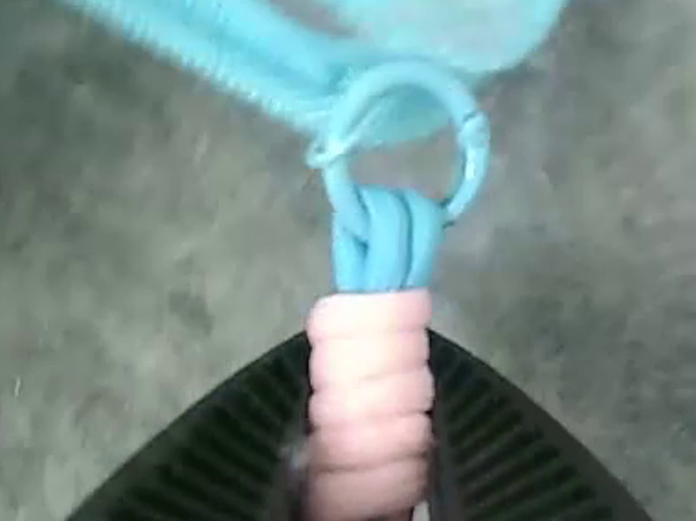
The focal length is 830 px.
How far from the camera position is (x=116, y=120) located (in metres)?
0.187

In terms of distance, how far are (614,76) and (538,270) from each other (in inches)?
1.94

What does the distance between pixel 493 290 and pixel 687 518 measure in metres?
0.072

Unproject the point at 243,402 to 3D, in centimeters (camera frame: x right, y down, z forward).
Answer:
(-1.3, 1.8, 11.0)

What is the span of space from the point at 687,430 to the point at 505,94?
0.091 metres

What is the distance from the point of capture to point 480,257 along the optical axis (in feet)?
0.622

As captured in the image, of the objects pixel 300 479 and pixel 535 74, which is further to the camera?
pixel 535 74

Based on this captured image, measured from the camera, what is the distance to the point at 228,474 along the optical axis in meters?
0.099

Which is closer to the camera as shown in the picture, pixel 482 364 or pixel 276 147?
pixel 482 364

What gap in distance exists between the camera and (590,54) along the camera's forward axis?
0.188 metres

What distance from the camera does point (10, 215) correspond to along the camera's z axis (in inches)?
7.37

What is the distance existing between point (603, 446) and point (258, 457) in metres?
0.117

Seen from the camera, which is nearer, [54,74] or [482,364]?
[482,364]

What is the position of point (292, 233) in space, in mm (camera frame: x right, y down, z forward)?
(-12, -6, 188)

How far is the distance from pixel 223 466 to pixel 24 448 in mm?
107

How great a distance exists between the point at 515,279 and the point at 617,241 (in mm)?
26

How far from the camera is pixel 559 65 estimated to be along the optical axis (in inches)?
7.39

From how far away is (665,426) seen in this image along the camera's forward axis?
7.59 inches

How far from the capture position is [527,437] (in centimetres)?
10.3

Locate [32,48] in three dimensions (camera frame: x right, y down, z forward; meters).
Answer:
(-0.068, -0.046, 0.185)

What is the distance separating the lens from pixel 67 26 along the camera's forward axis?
18.5cm
